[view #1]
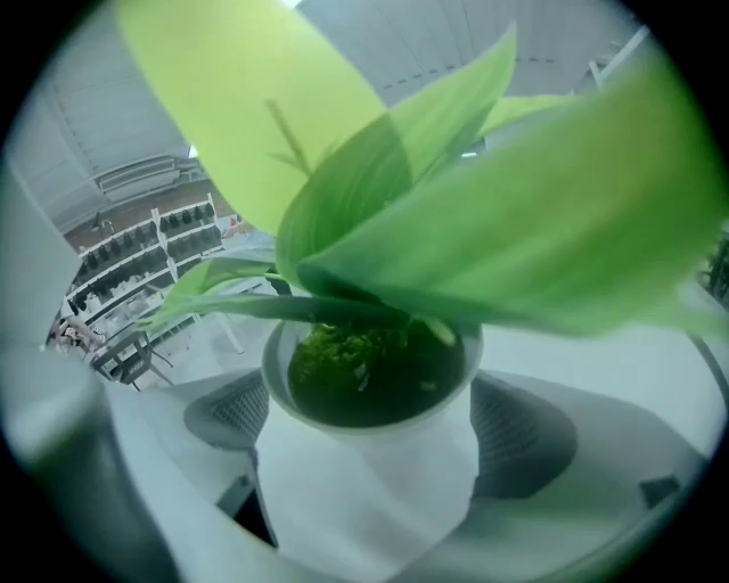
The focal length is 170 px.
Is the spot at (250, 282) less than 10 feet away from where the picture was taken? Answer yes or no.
yes
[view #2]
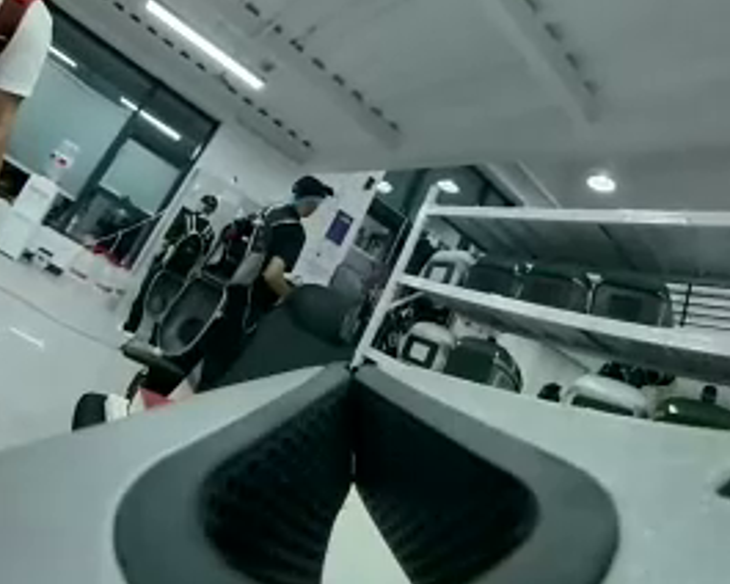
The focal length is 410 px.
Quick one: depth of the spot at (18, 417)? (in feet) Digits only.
5.1
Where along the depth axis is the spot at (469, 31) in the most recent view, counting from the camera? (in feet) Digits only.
6.8
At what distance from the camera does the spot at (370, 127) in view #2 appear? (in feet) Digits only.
11.7
